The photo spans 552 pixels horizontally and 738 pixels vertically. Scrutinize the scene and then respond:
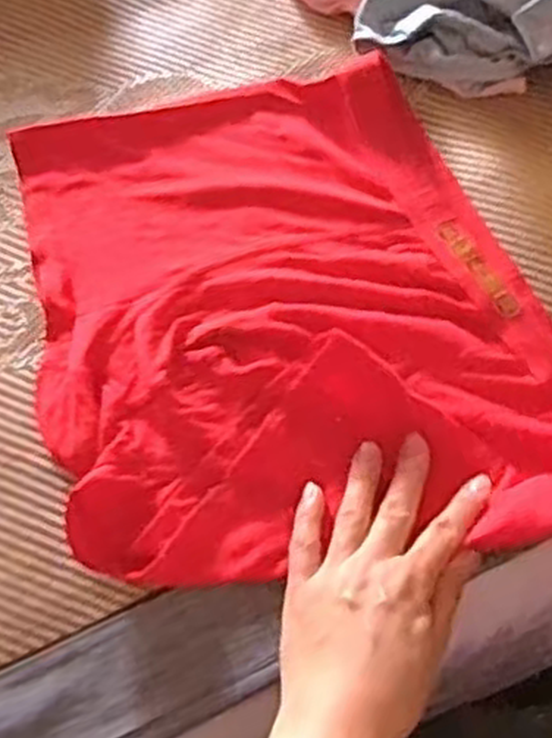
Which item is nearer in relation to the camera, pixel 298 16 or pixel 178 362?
pixel 178 362

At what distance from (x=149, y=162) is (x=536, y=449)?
1.034ft

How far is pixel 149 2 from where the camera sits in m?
0.673

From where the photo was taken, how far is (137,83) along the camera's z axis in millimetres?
642

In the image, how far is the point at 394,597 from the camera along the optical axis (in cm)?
45.1

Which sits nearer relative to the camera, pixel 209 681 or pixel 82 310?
pixel 209 681

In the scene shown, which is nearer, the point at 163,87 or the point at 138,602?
the point at 138,602

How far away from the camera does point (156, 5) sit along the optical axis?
67.2cm

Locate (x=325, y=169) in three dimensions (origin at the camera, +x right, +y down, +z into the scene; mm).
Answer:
(33, -132, 577)

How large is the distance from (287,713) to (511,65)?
1.374 ft

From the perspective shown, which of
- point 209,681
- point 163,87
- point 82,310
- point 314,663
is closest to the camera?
point 314,663

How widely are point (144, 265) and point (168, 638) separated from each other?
217mm

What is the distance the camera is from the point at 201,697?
496mm

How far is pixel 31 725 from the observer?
19.94 inches

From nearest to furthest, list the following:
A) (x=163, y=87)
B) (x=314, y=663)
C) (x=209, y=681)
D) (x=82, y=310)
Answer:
(x=314, y=663) < (x=209, y=681) < (x=82, y=310) < (x=163, y=87)

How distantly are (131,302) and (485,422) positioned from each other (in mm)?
226

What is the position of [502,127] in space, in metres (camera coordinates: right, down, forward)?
(0.156, -0.166, 0.579)

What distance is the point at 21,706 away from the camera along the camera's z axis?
0.508m

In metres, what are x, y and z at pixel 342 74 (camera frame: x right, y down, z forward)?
(0.044, -0.198, 0.576)

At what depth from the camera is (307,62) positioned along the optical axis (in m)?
0.623

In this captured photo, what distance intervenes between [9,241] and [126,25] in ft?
0.637

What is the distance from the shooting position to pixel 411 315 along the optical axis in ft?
1.751

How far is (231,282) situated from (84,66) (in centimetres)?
22.9
